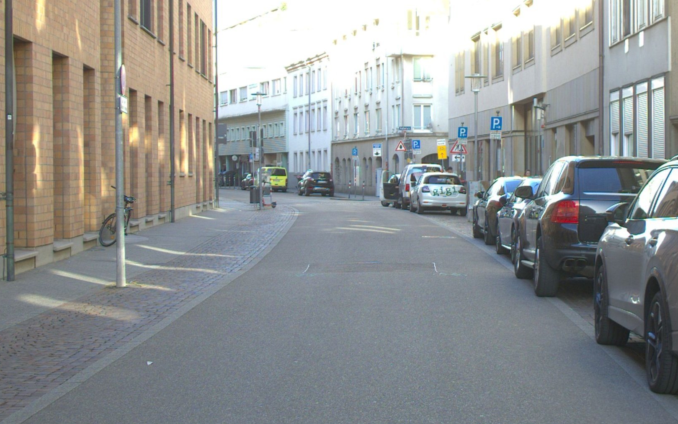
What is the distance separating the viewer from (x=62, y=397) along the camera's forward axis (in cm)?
968

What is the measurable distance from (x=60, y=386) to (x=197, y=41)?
38.0 m

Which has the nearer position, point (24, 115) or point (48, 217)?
point (24, 115)

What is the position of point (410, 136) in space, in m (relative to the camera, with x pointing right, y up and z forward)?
(3.38, 3.56, 68.14)

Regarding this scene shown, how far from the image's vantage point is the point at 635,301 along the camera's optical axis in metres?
11.1

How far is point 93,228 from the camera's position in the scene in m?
26.3

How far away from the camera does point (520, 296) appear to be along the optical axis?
653 inches

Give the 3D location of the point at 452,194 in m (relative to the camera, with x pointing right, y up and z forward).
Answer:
(3.91, 0.60, 49.68)

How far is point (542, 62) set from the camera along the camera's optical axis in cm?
4711

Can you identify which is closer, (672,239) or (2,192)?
(672,239)

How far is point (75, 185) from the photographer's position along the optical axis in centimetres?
2514

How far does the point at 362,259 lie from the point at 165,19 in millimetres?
17988

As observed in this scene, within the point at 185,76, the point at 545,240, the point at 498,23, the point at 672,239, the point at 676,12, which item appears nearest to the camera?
the point at 672,239

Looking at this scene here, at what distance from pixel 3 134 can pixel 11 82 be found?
0.83 metres

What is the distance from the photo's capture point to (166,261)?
24253 millimetres

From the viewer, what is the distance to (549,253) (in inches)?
673

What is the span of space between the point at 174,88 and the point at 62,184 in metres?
17.5

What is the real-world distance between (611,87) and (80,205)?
47.1 ft

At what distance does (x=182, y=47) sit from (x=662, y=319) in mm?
33815

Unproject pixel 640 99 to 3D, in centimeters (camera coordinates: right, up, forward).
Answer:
(639, 235, 3030)

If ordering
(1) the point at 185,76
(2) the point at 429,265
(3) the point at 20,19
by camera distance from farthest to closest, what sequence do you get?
1. (1) the point at 185,76
2. (2) the point at 429,265
3. (3) the point at 20,19

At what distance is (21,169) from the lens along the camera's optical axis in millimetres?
19947

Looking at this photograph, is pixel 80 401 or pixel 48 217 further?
pixel 48 217
